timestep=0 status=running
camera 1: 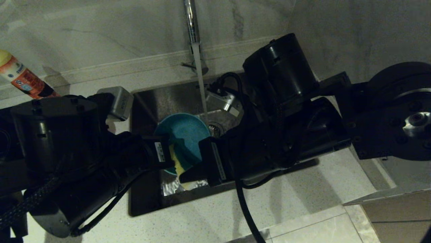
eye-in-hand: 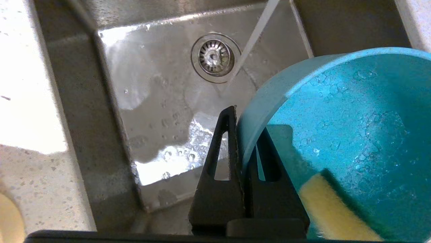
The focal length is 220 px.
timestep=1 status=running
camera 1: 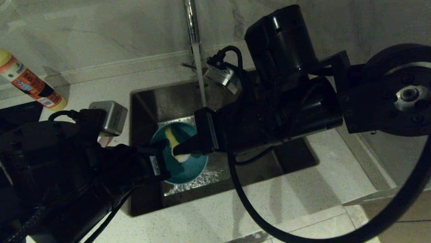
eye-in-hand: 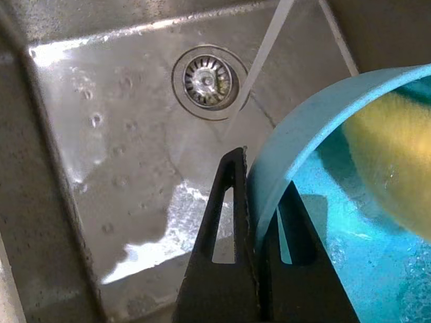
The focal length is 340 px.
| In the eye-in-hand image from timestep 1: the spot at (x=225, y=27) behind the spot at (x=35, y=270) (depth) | 0.270 metres. |
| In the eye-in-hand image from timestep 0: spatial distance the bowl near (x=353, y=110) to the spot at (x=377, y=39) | 0.331 metres. |
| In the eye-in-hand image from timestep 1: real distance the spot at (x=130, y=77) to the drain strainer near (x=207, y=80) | 0.108 metres. |
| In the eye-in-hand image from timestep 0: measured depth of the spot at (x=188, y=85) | 0.465 metres. |
